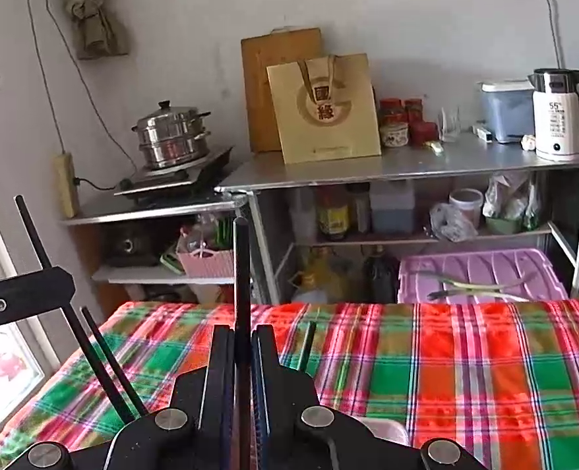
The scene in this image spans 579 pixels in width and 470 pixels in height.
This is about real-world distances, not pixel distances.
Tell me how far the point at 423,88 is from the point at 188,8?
0.944 m

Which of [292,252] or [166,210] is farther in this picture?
[292,252]

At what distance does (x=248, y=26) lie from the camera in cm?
138.4

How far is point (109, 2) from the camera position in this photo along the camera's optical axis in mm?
1412

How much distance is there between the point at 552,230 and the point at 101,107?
5.963 feet

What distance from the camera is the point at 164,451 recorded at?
0.067 m

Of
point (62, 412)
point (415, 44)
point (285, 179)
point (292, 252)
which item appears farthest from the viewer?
point (292, 252)

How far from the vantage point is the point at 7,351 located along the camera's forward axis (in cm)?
169.3

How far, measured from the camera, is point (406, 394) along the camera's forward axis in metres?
0.395

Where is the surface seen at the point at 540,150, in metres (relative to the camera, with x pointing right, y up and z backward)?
(0.702, 0.228, -0.953)

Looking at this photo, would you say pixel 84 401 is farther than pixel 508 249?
No

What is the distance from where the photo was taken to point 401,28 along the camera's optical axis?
49.71 inches

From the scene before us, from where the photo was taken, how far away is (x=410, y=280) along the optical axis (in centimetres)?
128.0

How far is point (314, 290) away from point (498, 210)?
728 mm

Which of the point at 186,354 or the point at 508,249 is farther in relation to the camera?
the point at 508,249

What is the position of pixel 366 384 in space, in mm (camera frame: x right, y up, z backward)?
(88, -162, -419)

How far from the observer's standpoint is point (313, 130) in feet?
4.028

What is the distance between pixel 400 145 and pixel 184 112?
72.4 centimetres

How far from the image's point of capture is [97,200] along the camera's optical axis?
1.448m

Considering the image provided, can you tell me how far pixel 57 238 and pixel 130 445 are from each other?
1.486 meters

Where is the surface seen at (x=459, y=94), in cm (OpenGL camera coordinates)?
(62.1, 49.4, -130.3)

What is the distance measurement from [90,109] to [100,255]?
600mm

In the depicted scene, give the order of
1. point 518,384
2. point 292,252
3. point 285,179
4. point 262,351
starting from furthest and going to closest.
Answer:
point 292,252 → point 285,179 → point 518,384 → point 262,351
